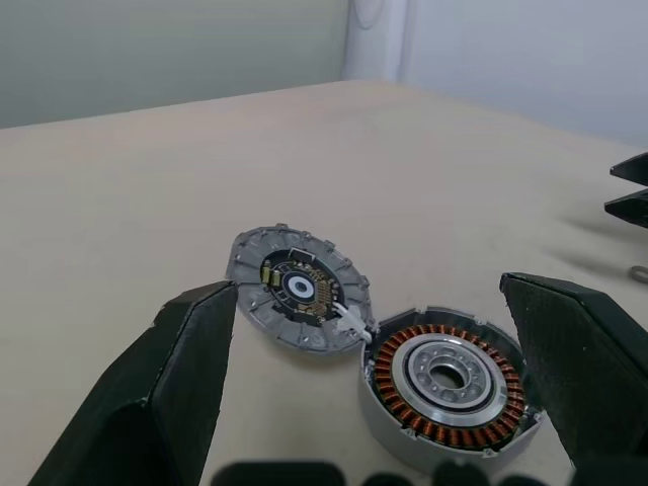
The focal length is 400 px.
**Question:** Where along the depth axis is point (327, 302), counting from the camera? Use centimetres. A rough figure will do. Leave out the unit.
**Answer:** 22

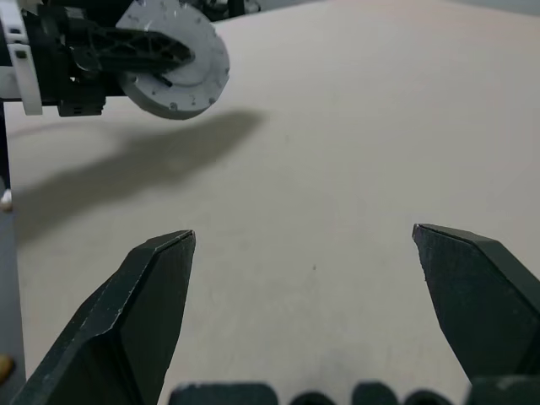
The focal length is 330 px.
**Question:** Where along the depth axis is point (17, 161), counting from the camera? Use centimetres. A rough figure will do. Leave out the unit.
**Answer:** 27

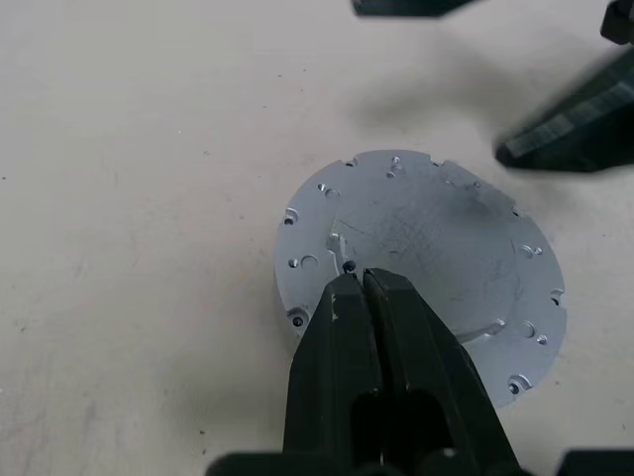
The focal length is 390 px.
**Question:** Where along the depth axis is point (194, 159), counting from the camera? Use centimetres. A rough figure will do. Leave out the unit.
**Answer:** 16

